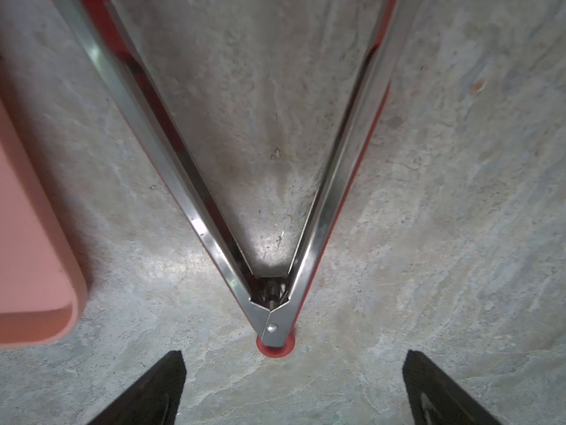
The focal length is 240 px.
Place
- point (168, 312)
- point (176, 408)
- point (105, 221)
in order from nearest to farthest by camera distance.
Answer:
point (176, 408) → point (105, 221) → point (168, 312)

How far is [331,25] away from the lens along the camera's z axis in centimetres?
8.8

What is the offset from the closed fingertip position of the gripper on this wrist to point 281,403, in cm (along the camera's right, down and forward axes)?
(-0.6, 7.8, 8.0)

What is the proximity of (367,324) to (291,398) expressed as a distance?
0.083m

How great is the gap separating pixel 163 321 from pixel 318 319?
9.1cm

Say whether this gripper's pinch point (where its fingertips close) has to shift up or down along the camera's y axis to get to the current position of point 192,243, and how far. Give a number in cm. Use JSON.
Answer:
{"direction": "up", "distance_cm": 4.1}

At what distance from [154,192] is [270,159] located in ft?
0.177

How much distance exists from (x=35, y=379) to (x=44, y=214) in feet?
0.432

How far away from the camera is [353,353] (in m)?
0.153

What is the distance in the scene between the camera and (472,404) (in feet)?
0.203

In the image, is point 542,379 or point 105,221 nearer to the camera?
point 105,221

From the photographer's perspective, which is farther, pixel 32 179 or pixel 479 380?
pixel 479 380

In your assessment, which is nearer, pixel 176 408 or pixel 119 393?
pixel 176 408

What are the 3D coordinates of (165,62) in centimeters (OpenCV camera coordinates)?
(-4.3, -5.1, 9.2)

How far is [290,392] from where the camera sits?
6.58 inches

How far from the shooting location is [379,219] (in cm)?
11.6

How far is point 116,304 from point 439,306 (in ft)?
0.618

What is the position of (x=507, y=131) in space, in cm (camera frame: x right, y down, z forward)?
(9.8, -3.3, 10.1)

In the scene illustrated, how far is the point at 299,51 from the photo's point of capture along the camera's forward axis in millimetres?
91

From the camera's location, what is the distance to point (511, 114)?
98 millimetres

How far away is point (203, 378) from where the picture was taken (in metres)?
0.159

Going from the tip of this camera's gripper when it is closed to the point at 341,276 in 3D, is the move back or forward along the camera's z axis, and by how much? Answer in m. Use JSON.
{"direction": "forward", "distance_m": 0.037}

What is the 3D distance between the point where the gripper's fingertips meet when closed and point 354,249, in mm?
58

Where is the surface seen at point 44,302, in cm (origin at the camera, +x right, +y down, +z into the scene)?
(-12.7, 4.5, 13.1)

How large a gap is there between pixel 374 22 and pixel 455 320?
0.518ft

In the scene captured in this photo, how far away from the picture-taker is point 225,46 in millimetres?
90

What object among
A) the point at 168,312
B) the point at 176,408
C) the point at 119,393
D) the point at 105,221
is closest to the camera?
the point at 176,408
